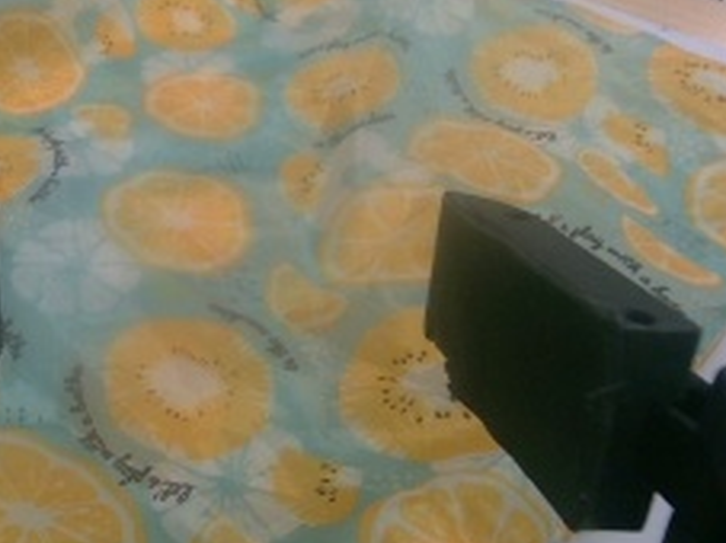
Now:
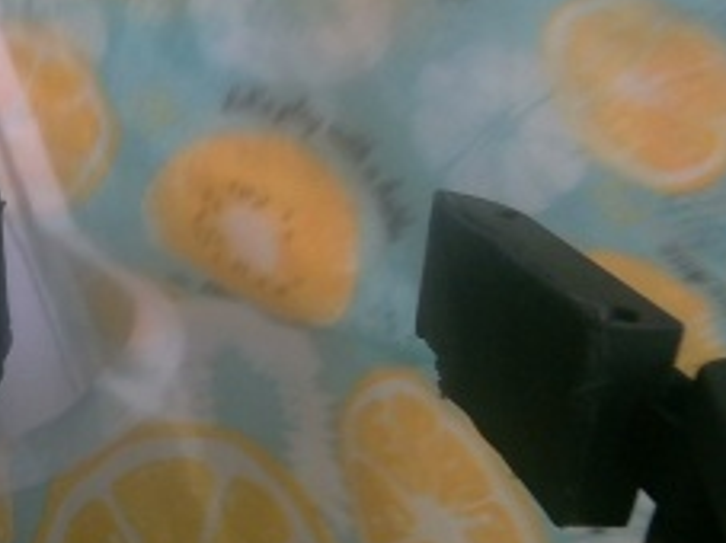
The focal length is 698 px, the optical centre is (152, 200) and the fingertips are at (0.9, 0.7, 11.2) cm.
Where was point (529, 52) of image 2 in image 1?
[91, 218]
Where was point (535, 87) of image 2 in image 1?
[97, 237]
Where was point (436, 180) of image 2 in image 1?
[33, 309]
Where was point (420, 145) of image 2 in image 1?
[18, 291]
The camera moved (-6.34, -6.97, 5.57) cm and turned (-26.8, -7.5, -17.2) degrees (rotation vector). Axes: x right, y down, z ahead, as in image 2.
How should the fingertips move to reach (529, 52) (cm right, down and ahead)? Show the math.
Match in image 1: (91, 218)
Lens distortion: small
Without the rotation = (91, 218) rotated by (26.8, 7.5, 17.2) degrees = (232, -132)
Shift in x = 232 - 529 = -297 px
Pixels from centre = 232 - 152 = 80 px
Depth = (focal length * move right - pixels from centre * move ahead) / shift = (698 * (-6.34) - 80 * 5.57) / (-297) = (-4425.32 - 445.6) / (-297) = -4870.92 / (-297) = 16.4 cm
Right of the camera = (x - centre x) * depth / focal length = (529 - 152) * 16.4 / 698 = 8.9 cm
Down from the camera = (y - centre y) * depth / focal length = (52 - 200) * 16.4 / 698 = -3.5 cm
From the fingertips = (right, down, depth) - fingertips = (8.9, -3.5, 16.4) - (0.9, 0.7, 11.2) = (8.0, -4.2, 5.2) cm
Between the fingers? no
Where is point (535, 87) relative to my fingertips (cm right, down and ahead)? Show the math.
Match in image 1: (97, 237)
Lens distortion: small
Without the rotation = (97, 237) rotated by (26.8, 7.5, 17.2) degrees = (231, -108)
Shift in x = 231 - 535 = -304 px
Pixels from centre = 231 - 152 = 79 px
Depth = (focal length * move right - pixels from centre * move ahead) / shift = (698 * (-6.34) - 79 * 5.57) / (-304) = (-4425.32 - 440.03) / (-304) = -4865.35 / (-304) = 16.0 cm
Right of the camera = (x - centre x) * depth / focal length = (535 - 152) * 16.0 / 698 = 8.8 cm
Down from the camera = (y - centre y) * depth / focal length = (87 - 200) * 16.0 / 698 = -2.6 cm
From the fingertips = (right, down, depth) - fingertips = (8.8, -2.6, 16.0) - (0.9, 0.7, 11.2) = (7.9, -3.3, 4.8) cm
Between the fingers? no
